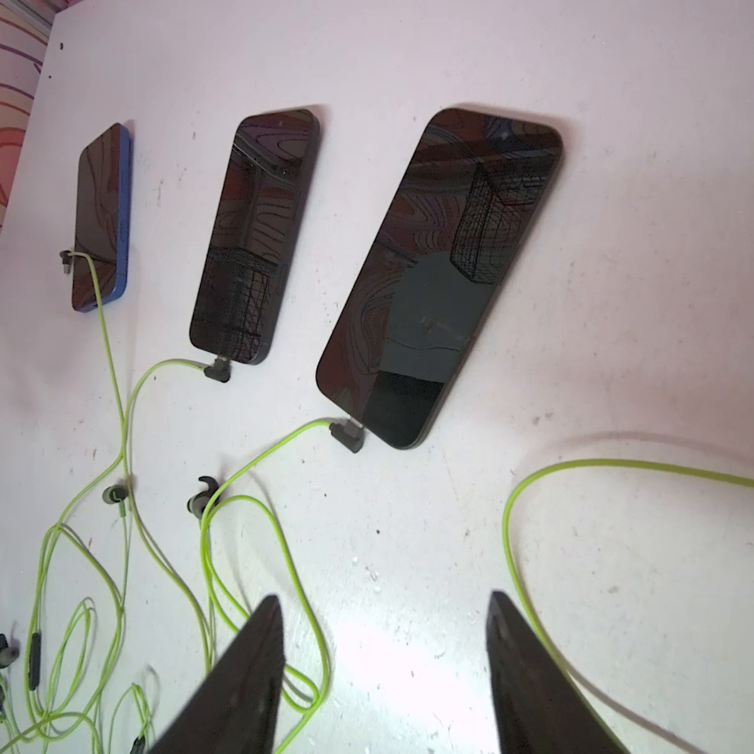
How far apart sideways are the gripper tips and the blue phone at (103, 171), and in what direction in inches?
10.0 inches to the left.
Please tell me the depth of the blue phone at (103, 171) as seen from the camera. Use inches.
~14.7 inches.
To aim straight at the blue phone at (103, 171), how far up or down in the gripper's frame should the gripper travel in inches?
2.9 inches up.
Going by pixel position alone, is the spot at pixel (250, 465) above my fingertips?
Yes.
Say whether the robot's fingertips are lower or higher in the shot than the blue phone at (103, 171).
Lower.
